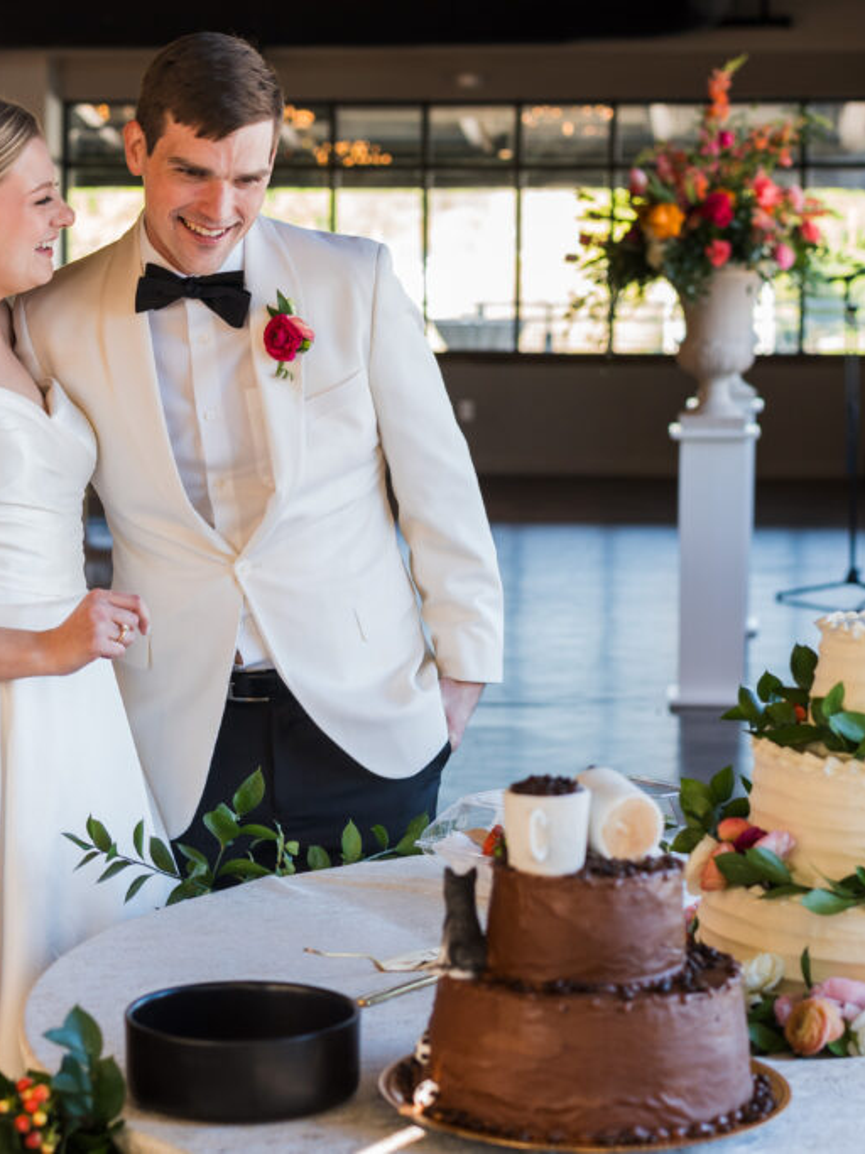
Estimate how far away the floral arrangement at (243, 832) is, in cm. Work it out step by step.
Edges: (95, 881), (423, 814)
True size ≈ 35.9 cm
Size in the image = √((423 - 95)² + (881 - 814)²) = 335 px
Focal length ≈ 1980 px
Depth = focal length · true size / size in the image = 1980 · 35.9 / 335 = 212.2 cm
